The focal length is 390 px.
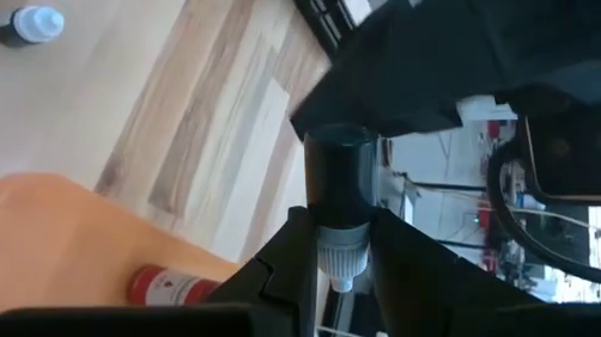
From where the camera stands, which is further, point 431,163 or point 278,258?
point 431,163

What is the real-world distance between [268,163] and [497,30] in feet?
1.168

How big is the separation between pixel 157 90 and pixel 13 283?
15.7cm

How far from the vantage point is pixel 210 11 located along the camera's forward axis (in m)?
0.345

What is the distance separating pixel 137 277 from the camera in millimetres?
289

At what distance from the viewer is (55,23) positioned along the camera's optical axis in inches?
7.72

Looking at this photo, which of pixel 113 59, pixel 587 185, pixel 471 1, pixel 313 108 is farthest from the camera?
pixel 113 59

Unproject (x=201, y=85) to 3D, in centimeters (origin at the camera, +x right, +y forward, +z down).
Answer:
(-8.7, 34.2, -7.3)

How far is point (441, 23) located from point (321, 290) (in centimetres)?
51.4

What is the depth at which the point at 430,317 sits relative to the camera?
66 mm

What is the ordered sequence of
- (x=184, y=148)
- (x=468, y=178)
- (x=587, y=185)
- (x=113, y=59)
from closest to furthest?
(x=587, y=185) < (x=113, y=59) < (x=184, y=148) < (x=468, y=178)

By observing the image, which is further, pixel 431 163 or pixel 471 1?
pixel 431 163

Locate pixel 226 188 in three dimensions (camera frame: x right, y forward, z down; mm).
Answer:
(-71, 379, 19)

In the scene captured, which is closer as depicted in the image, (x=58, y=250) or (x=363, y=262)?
(x=363, y=262)

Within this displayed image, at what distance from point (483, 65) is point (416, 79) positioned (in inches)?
0.62

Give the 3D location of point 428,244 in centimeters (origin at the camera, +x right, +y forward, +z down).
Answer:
(2.7, 8.1, 1.6)

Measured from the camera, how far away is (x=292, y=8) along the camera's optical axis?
0.461m

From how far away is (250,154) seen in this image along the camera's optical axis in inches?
16.05

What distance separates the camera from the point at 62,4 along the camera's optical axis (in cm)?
23.8

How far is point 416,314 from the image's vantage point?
0.072 meters

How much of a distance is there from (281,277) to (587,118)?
145 mm

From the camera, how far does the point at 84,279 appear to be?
261 millimetres

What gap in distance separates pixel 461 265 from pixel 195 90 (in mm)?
304
